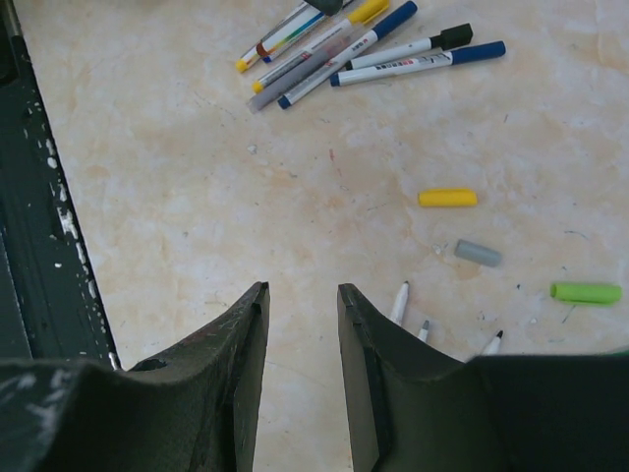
Can you tell if the yellow cap @ <447, 198> is closer to the camera than the surface at <54, 154>?
A. No
B. Yes

B

Estimate the distance between the camera and the surface at <572, 60>.
A. 103 millimetres
B. 148 millimetres
C. 213 millimetres
D. 306 millimetres

D

in the picture how much farther away the surface at <301, 131> is than the surface at <558, 345>
A. 182 millimetres
B. 81 millimetres
C. 121 millimetres
D. 54 millimetres

D

Check which of the surface at <202, 353> and the surface at <475, 59> is farther from the camera.
A. the surface at <475, 59>
B. the surface at <202, 353>

A

The surface at <572, 60> and the yellow cap @ <447, 198>: distance?
A. 303 millimetres
B. 586 millimetres
C. 157 millimetres

C

Distance from camera to the surface at <549, 139>: does it exceed 200 millimetres?
A. No
B. Yes

B

